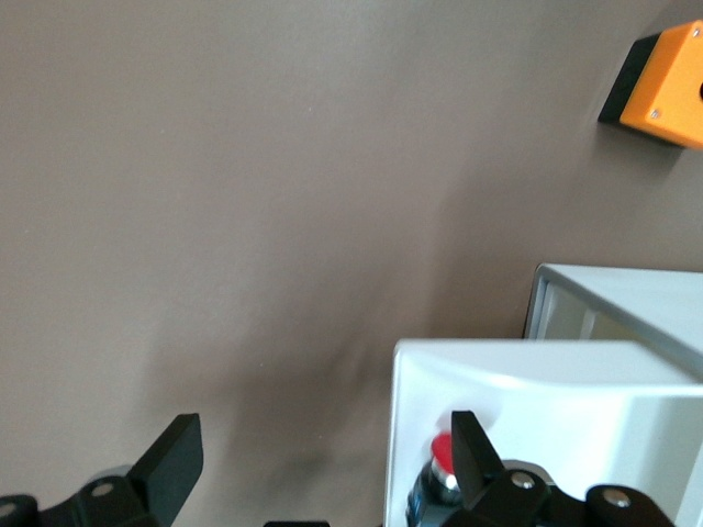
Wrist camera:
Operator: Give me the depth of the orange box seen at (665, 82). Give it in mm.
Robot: 312 millimeters
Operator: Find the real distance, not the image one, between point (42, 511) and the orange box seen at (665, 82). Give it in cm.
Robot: 41.9 centimeters
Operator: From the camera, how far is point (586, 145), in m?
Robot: 0.385 meters
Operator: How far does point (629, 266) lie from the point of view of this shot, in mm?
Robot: 423 millimeters
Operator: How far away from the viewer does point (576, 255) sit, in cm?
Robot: 41.8 centimeters
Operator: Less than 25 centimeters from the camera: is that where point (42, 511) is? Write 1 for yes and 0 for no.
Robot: 1
